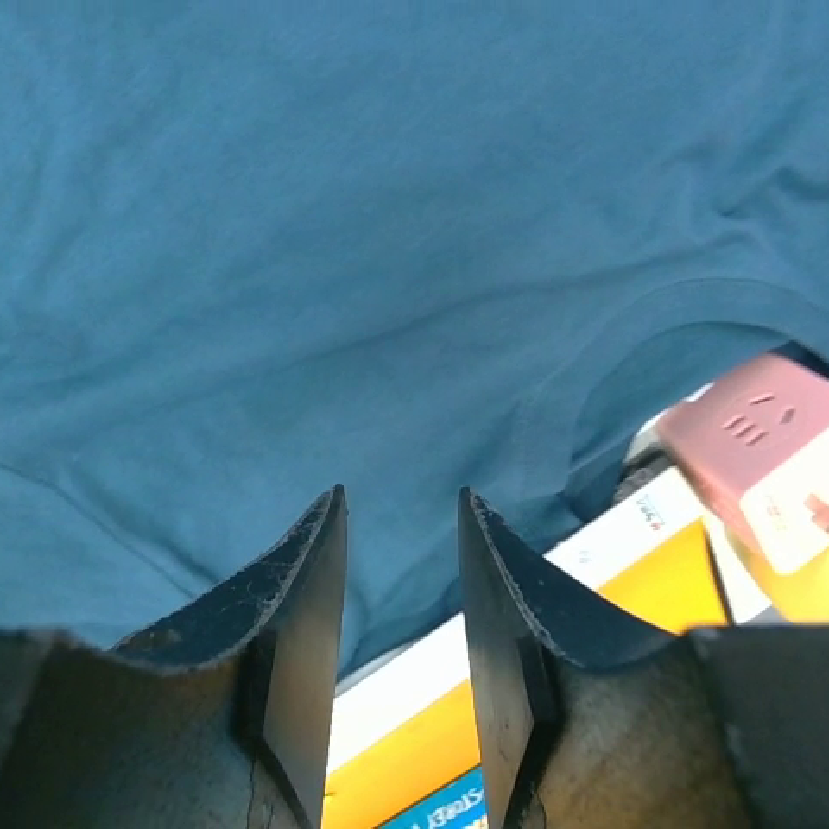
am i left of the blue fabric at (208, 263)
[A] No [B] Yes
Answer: [A] No
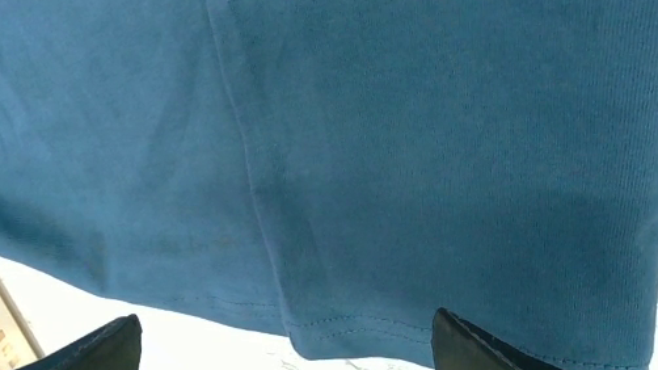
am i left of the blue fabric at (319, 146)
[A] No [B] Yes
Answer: [B] Yes
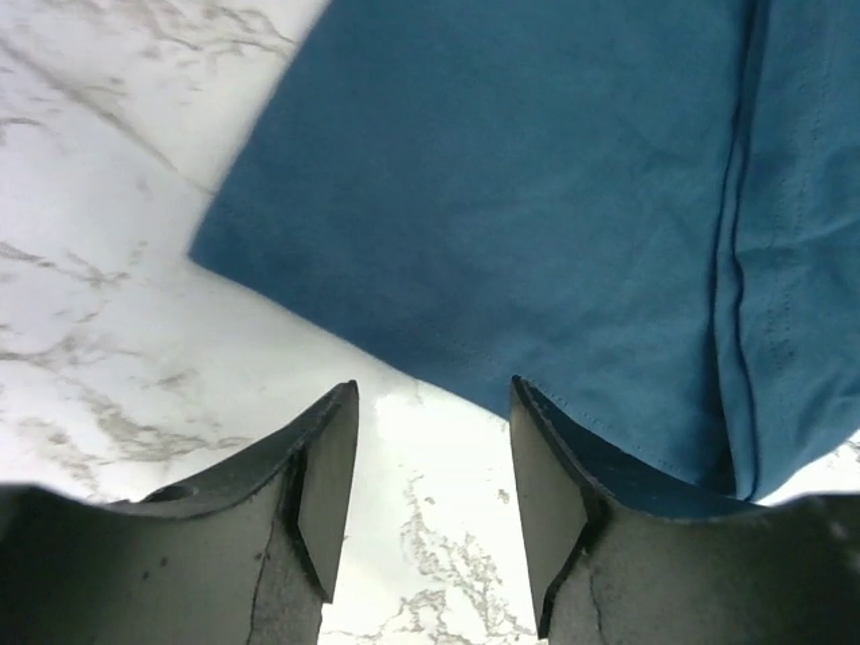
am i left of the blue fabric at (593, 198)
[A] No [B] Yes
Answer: [B] Yes
